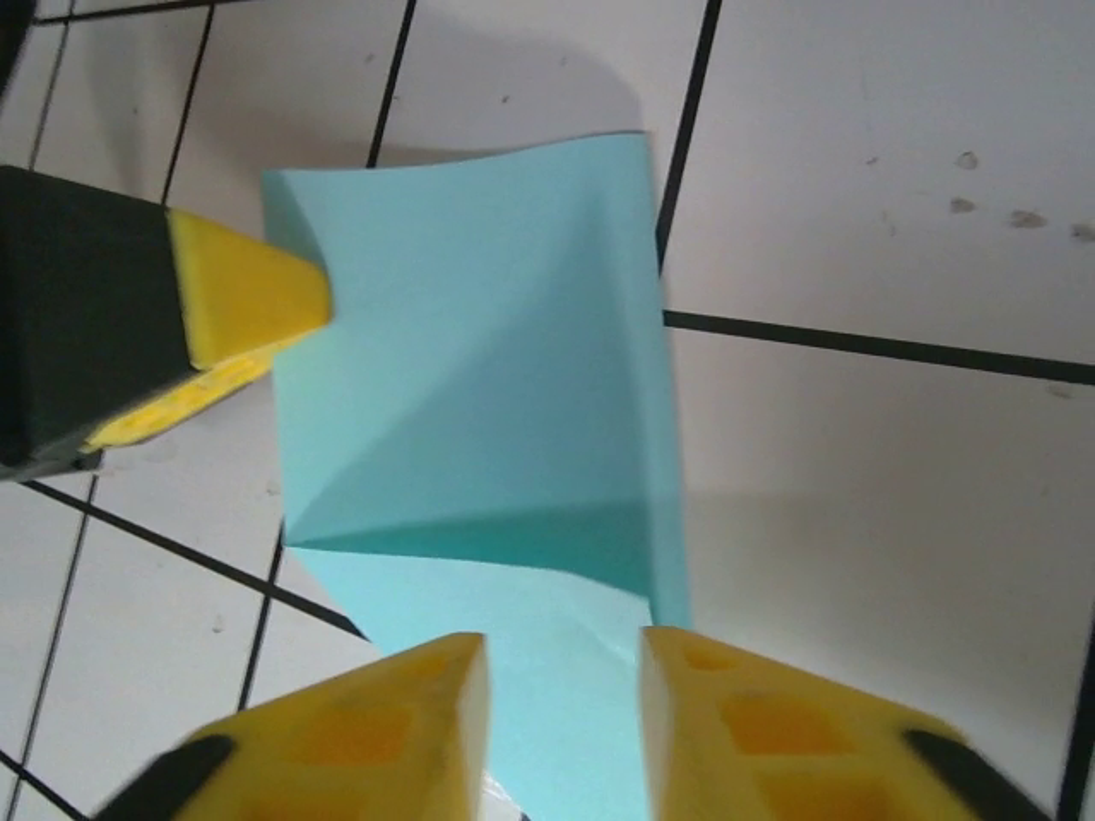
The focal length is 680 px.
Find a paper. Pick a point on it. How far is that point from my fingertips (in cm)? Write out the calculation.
Where the fingertips would meet: at (561, 667), depth ≈ 9.3 cm
Paper: at (507, 315), depth ≈ 18.1 cm
Ahead = object depth − fingertip depth = 18.1 − 9.3 = 8.8 cm
Right of the fingertips ≈ -1.3 cm
Down from the fingertips ≈ -6.2 cm
Distance = √(ahead² + right² + down²) = √(8.8² + (-1.3)² + (-6.2)²) = 10.8 cm
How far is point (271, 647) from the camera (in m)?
0.205
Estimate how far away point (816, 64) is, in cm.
15.6
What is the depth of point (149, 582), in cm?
23.2
